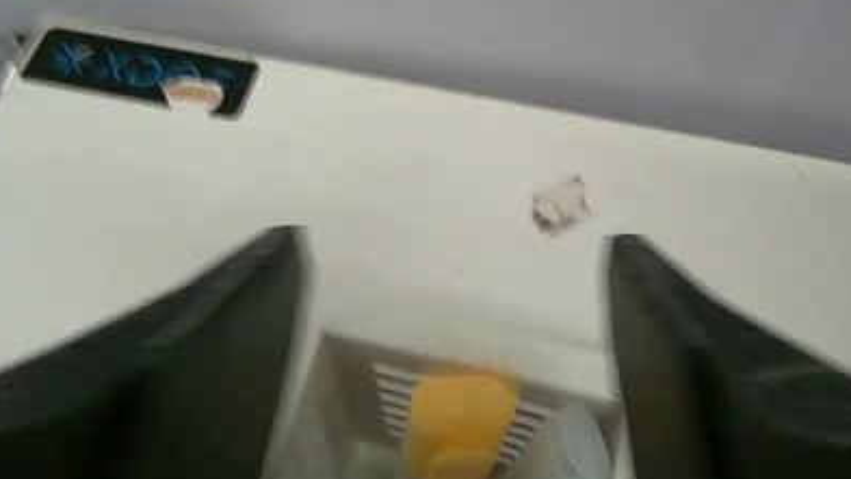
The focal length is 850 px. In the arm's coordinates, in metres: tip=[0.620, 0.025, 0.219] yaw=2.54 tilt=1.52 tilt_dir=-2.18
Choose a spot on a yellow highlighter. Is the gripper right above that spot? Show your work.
Yellow highlighter: pixel (462, 412)
Where the gripper would land: (442, 397)
Gap right in the picture ≈ 0.005 m
Gap up in the picture ≈ -0.004 m
Picture right, in the arm's axes = (cos(yaw), sin(yaw)) = (cos(2.54), sin(2.54)) = (-0.824, 0.566)
Picture up, in the arm's axes = (-sin(yaw), cos(yaw)) = (-0.566, -0.824)
Move = gap right * picture right + gap up * picture up = 0.005 * (-0.824, 0.566) + (-0.004) * (-0.566, -0.824) = (-0.002, 0.006) m
Goal = tip + move = (0.620, 0.025) + (-0.002, 0.006) = (0.618, 0.031) m
Length of the move = sqrt((-0.002)^2 + 0.006^2) = 0.006 m
Lined up (within 0.02 m)? 0.006 < 0.02, so yes
